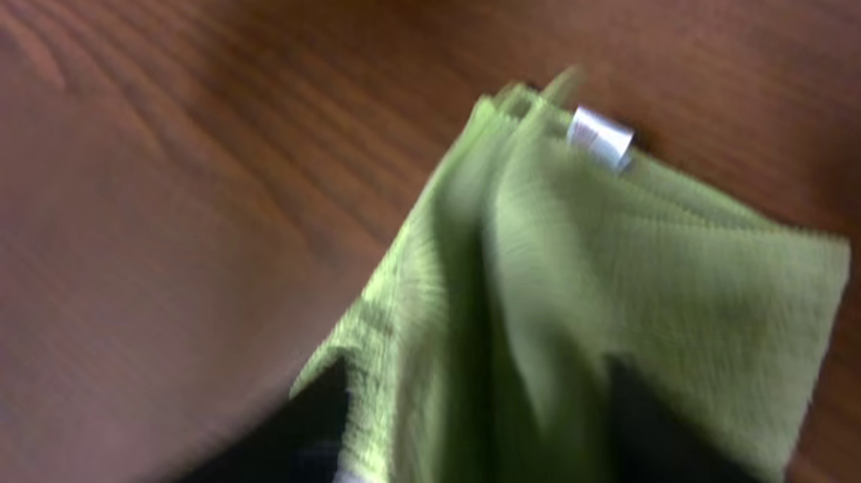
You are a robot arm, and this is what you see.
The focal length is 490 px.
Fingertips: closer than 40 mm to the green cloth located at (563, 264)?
no

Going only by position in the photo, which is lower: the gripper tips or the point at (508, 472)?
the point at (508, 472)

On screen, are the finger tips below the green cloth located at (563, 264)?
yes

